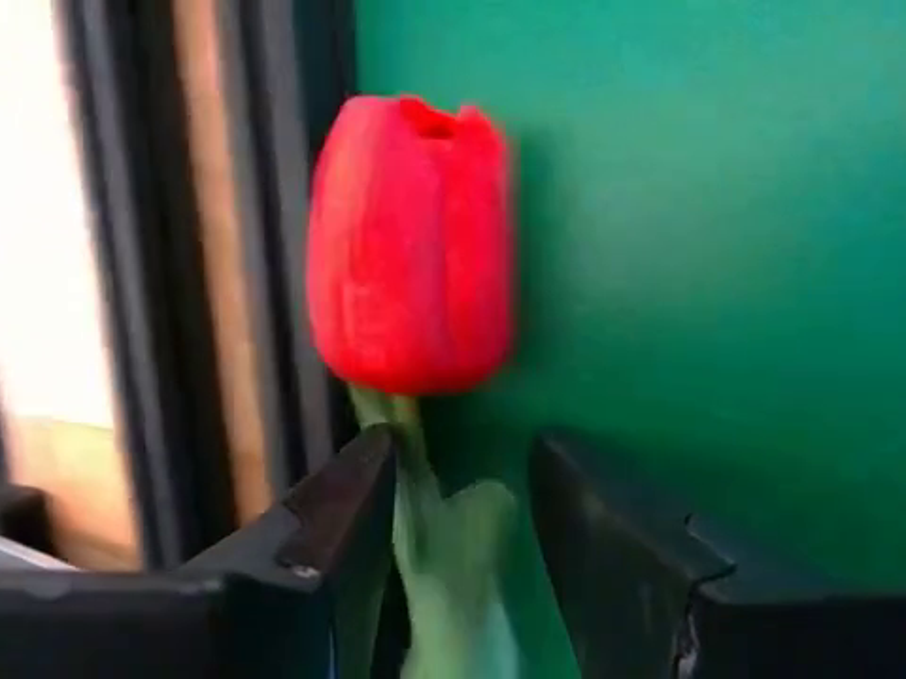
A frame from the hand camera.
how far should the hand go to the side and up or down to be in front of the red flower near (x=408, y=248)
0.7 cm to the left, then 3.7 cm up
